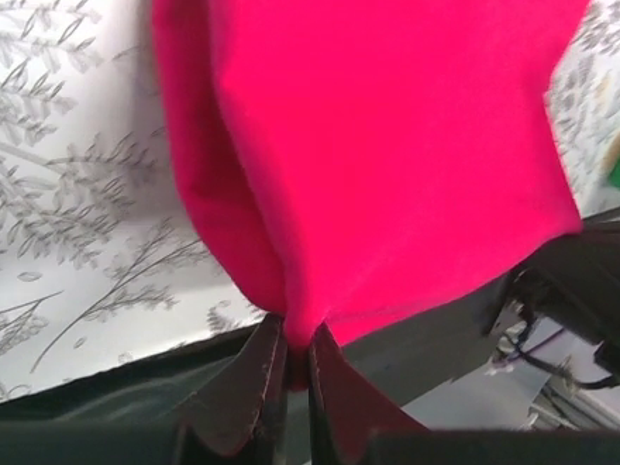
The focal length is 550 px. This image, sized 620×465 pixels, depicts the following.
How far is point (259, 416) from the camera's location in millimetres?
81

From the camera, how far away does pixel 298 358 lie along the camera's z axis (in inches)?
5.27

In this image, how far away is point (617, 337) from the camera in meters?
0.285

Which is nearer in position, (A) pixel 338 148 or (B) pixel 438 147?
(A) pixel 338 148

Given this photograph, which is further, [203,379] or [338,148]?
[203,379]

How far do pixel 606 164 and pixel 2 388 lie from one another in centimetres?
45.7

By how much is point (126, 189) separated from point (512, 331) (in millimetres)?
438

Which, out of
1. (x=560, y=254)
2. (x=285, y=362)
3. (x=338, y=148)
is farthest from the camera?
(x=560, y=254)

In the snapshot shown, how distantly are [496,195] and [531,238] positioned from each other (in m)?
0.032

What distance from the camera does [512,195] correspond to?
0.252 meters

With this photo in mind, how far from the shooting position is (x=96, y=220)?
0.159 meters

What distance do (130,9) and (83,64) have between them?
18 mm

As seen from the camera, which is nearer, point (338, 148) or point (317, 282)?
point (317, 282)

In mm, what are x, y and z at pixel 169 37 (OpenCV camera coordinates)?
(-36, -50, 143)

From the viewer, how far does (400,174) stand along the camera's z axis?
0.209 metres

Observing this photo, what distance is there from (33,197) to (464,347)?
38.1 cm

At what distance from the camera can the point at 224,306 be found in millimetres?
218

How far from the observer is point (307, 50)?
0.171 meters

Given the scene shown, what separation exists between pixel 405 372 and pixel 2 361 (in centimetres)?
28.5

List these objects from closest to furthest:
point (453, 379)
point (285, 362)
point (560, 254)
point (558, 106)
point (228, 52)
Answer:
point (285, 362)
point (228, 52)
point (560, 254)
point (558, 106)
point (453, 379)

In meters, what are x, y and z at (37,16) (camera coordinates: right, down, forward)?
(-0.061, -0.048, 0.123)

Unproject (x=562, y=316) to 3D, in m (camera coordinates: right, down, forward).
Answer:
(0.218, 0.072, 0.476)

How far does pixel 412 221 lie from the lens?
0.705ft
